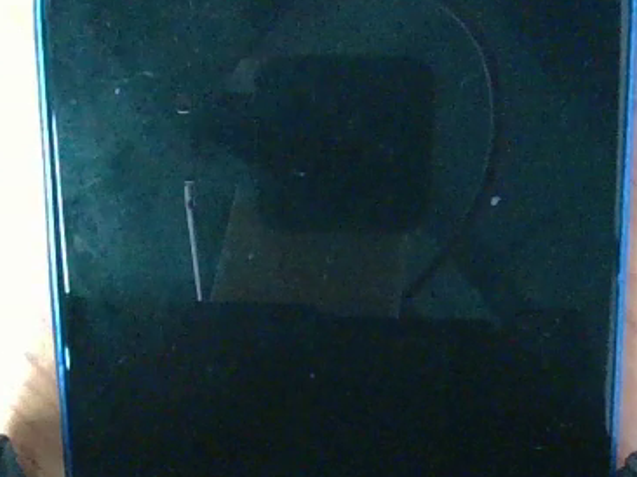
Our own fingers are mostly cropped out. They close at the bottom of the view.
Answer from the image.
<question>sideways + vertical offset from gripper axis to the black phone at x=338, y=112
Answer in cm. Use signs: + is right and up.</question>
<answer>0.2, 4.8</answer>
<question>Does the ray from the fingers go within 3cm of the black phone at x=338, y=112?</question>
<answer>no</answer>
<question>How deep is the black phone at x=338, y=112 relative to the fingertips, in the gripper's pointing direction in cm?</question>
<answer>1.3</answer>
